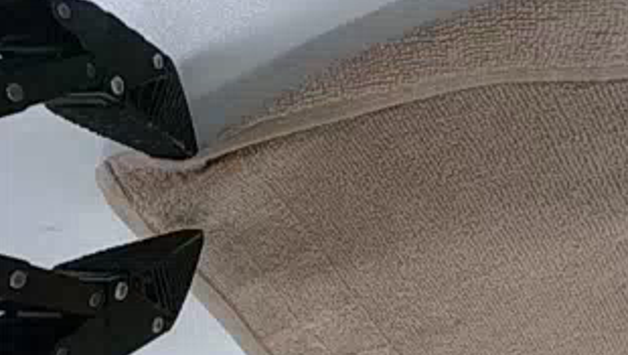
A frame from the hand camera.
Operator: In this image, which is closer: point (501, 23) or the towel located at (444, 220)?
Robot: point (501, 23)
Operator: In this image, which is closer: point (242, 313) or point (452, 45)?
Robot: point (452, 45)
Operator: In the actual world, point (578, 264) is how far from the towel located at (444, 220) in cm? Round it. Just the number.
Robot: 7
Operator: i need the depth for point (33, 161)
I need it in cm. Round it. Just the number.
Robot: 22
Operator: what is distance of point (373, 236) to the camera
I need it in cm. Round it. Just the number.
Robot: 21
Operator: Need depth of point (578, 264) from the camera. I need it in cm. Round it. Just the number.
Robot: 21
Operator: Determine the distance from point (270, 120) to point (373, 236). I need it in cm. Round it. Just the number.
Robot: 7
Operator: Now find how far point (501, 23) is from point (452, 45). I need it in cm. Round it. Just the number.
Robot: 2
